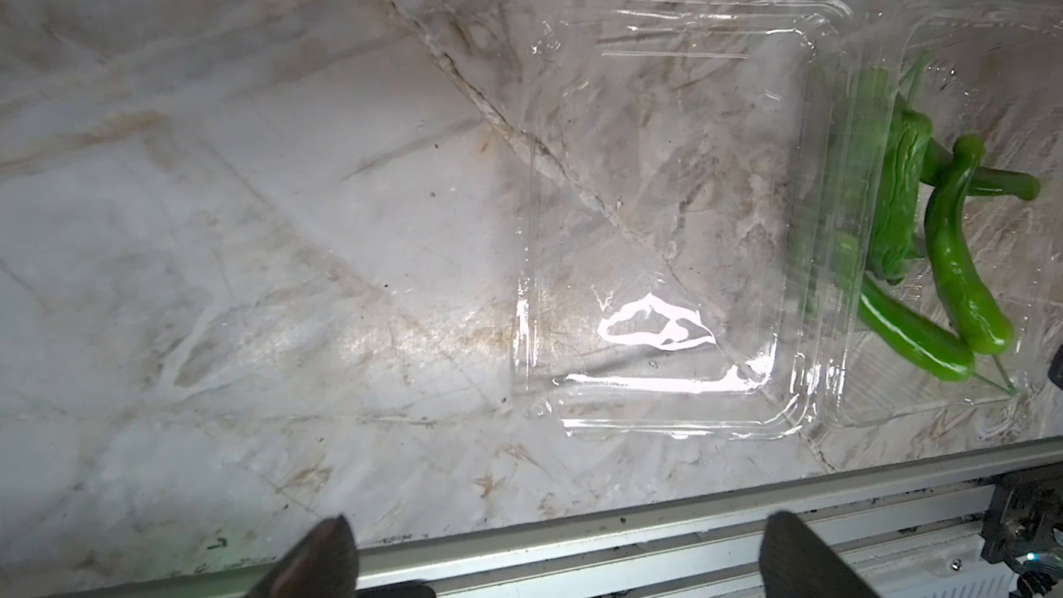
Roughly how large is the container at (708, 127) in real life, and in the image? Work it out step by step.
Real size: about 20.2 cm
Opposite edges: (694, 433), (713, 4)
Size in the image = sqrt((713 - 694)^2 + (433 - 4)^2) = 429 px
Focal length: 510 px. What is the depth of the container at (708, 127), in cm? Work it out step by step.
Depth = focal length * real size / size in the image = 510 * 20.2 / 429 = 24.0 cm
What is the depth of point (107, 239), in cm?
17.6
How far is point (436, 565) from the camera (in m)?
0.247
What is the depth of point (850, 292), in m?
0.275
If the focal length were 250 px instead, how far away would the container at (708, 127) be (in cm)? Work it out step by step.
Depth = focal length * real size / size in the image = 250 * 20.2 / 429 = 11.8 cm
